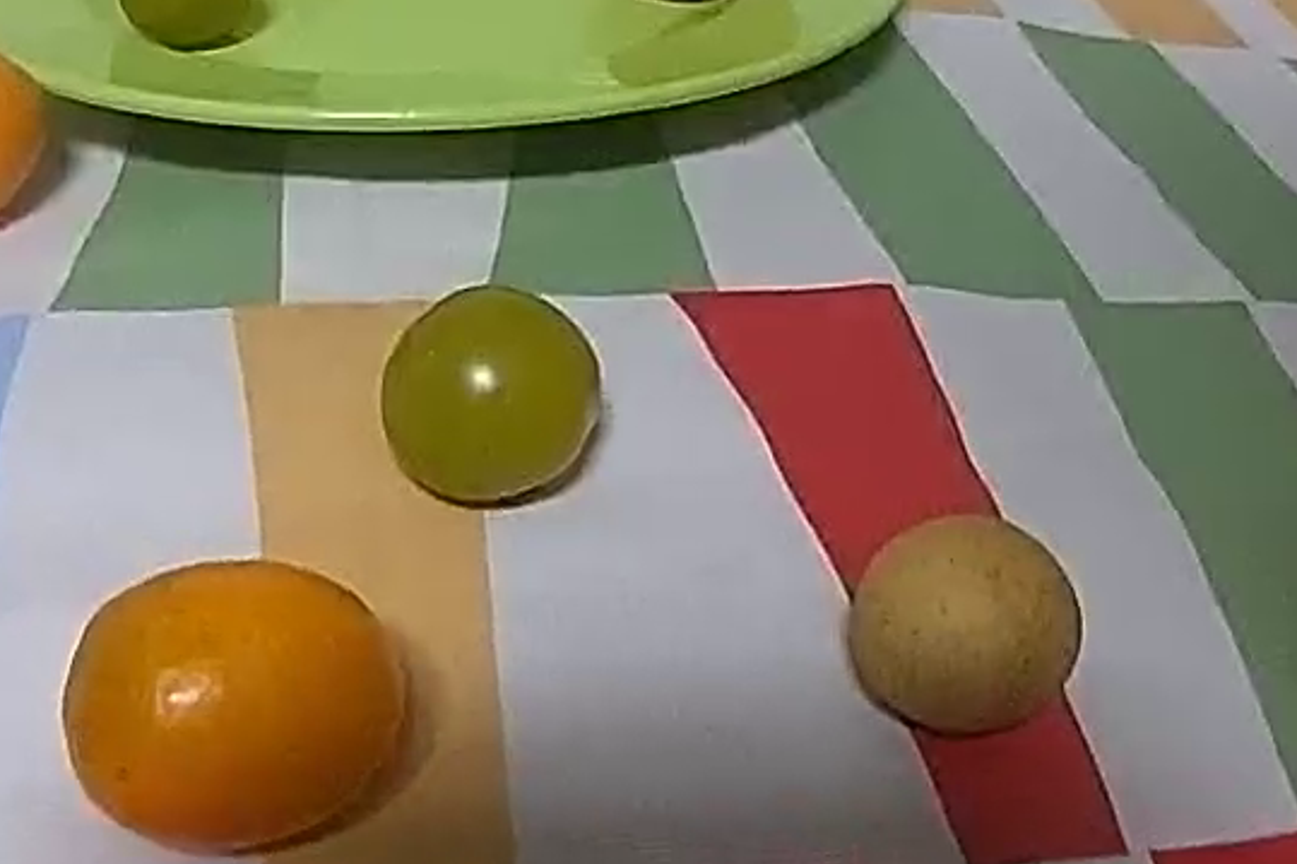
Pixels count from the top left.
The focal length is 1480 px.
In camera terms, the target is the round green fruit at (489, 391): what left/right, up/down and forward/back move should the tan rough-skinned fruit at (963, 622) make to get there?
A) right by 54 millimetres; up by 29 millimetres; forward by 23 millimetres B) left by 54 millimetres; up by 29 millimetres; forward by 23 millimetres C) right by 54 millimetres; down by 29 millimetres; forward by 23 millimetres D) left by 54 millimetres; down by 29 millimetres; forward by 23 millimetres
B
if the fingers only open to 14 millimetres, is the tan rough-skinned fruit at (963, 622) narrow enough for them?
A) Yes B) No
B
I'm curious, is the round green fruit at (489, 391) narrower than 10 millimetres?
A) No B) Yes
A
